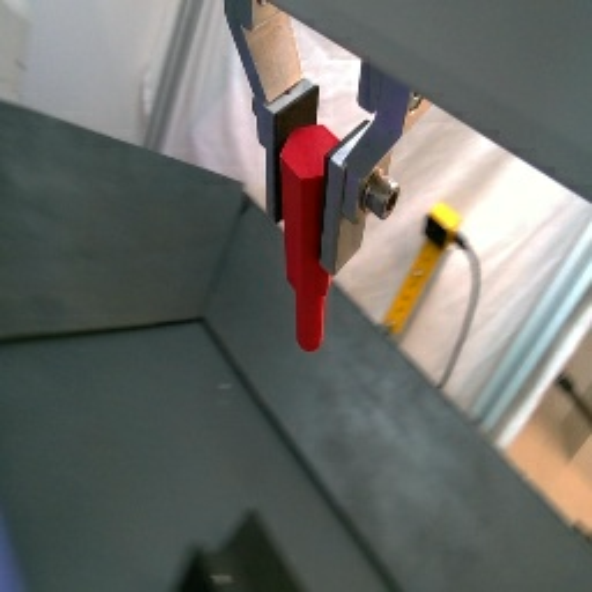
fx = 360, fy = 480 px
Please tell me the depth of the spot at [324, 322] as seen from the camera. 23.8 inches.
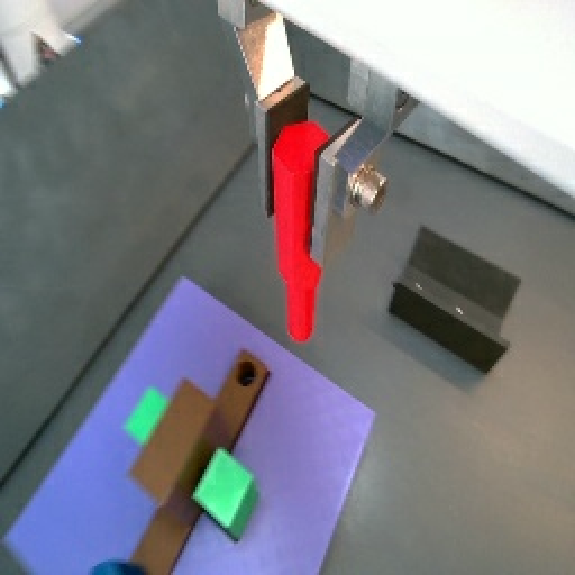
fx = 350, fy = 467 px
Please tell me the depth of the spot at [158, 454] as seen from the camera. 9.2 inches.
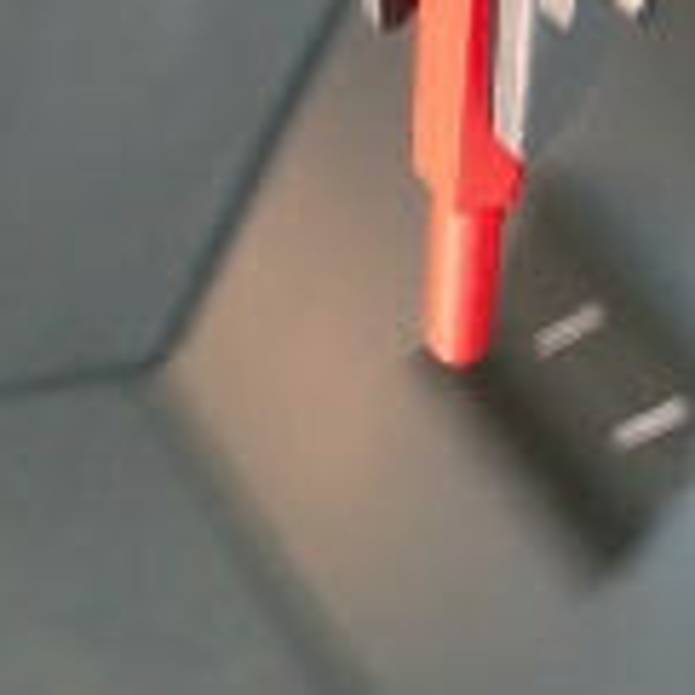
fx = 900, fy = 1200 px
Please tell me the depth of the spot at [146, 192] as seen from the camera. 20.8 inches.
